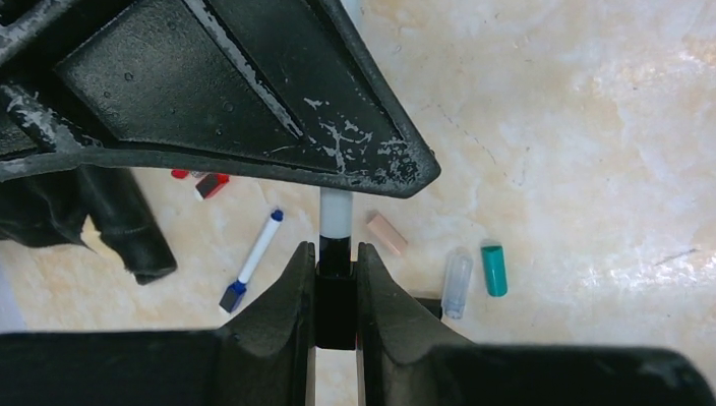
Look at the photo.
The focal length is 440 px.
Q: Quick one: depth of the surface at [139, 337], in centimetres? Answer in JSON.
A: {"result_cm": 3.3}
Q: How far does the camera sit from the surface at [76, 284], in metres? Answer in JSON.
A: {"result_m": 0.450}
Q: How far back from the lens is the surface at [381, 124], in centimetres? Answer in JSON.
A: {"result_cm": 10.8}
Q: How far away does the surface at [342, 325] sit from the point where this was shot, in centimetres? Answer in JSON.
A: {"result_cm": 12.1}
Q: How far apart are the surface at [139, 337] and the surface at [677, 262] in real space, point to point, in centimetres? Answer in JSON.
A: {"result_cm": 28.4}
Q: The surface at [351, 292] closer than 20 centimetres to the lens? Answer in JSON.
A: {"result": true}
